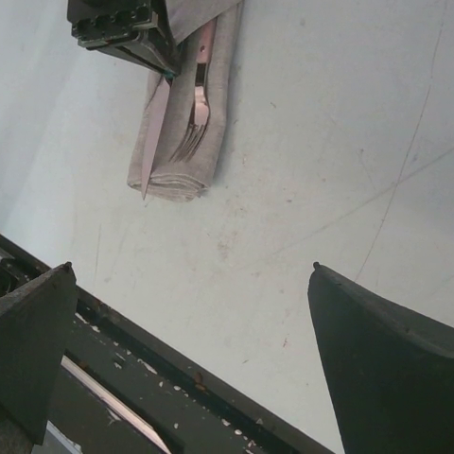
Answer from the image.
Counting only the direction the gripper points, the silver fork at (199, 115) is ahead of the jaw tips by 238 mm.
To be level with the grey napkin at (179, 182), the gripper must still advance 182 mm.
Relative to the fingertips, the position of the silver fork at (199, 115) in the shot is higher.
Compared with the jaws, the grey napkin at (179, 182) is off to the left.
